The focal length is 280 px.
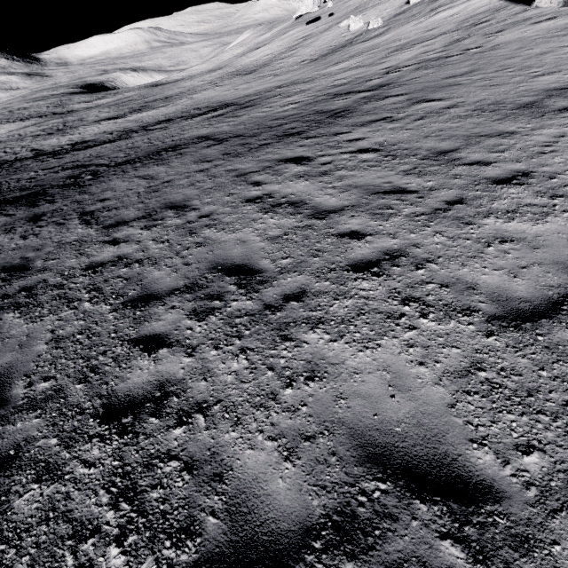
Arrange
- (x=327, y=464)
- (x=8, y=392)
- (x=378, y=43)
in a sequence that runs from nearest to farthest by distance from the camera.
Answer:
(x=327, y=464)
(x=8, y=392)
(x=378, y=43)

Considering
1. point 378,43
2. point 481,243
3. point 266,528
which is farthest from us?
point 378,43

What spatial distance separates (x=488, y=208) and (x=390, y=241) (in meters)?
2.16

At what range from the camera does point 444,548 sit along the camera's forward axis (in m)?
2.25

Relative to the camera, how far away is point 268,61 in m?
41.8

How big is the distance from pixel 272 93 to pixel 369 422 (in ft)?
84.8

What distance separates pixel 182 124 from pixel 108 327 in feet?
71.1

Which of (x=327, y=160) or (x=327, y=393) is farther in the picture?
(x=327, y=160)

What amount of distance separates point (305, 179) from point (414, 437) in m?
6.99

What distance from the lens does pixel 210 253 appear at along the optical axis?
6.02 m

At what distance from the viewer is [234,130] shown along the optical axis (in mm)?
14984

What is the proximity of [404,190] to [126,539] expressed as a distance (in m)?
7.41

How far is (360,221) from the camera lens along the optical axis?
19.7 feet

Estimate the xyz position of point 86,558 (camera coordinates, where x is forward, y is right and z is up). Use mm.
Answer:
(2492, -1733, -2410)

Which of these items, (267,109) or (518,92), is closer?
(518,92)

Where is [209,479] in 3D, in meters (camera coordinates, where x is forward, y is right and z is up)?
(2.83, -0.74, -1.95)

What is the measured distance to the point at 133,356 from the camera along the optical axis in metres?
4.18

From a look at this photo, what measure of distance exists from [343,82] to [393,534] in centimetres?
2172

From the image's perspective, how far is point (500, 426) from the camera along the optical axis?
284 centimetres

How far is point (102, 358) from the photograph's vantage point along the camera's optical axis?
4.23m

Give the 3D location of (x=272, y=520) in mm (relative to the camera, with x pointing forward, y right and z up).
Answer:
(2525, -107, -2103)

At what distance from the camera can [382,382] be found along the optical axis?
334 centimetres

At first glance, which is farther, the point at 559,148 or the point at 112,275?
the point at 559,148
